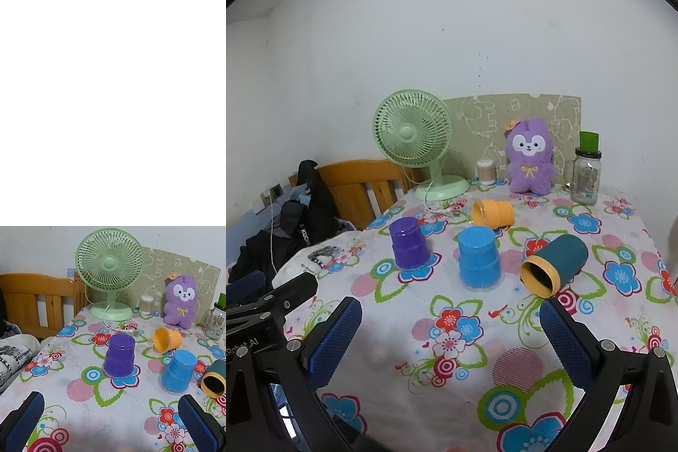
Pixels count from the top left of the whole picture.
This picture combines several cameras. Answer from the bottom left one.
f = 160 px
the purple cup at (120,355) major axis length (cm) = 9.5
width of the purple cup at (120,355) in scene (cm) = 6.0
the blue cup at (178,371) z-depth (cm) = 29.5
